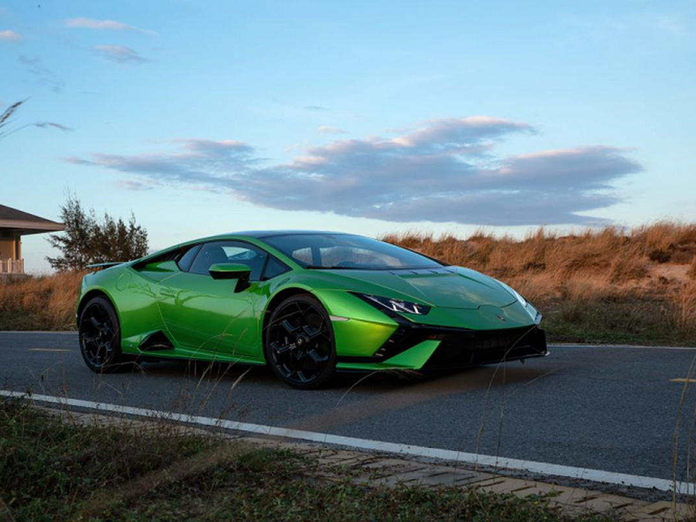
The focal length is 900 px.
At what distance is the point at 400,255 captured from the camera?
324 inches

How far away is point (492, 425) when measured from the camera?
5.59 metres

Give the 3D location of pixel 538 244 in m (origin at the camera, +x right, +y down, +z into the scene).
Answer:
(4.82, -0.42, 22.80)

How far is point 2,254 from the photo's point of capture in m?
38.0

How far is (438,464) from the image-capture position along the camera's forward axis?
169 inches

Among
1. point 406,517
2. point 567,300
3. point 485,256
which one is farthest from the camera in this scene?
point 485,256

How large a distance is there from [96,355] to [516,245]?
16.2 meters

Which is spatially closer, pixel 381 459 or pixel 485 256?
pixel 381 459

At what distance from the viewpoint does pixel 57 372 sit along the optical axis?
347 inches

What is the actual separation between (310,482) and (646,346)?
711cm

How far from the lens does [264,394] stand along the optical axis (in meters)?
7.11

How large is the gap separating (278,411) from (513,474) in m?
2.42

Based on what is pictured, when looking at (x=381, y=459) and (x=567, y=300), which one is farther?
(x=567, y=300)

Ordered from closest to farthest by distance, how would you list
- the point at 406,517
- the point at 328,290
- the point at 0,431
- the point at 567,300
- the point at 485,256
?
the point at 406,517 → the point at 0,431 → the point at 328,290 → the point at 567,300 → the point at 485,256

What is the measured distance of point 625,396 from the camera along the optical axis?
6606mm

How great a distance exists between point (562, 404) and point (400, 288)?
1.53 metres

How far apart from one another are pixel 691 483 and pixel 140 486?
245 cm

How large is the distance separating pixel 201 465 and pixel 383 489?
833mm

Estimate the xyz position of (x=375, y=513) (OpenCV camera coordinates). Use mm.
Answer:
(99, 914, 3260)

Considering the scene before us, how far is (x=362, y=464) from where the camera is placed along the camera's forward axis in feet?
13.7

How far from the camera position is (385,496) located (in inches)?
137

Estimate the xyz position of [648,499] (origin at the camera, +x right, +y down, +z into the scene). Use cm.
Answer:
(124, 99, 374)
